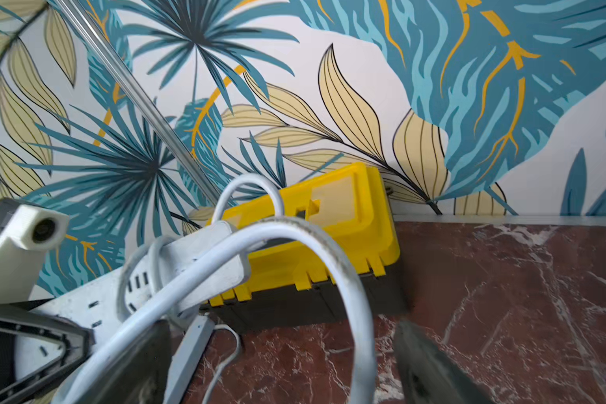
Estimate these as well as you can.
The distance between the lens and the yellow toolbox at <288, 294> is 15 inches.
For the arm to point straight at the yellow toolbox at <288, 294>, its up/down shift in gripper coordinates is 9 inches down.
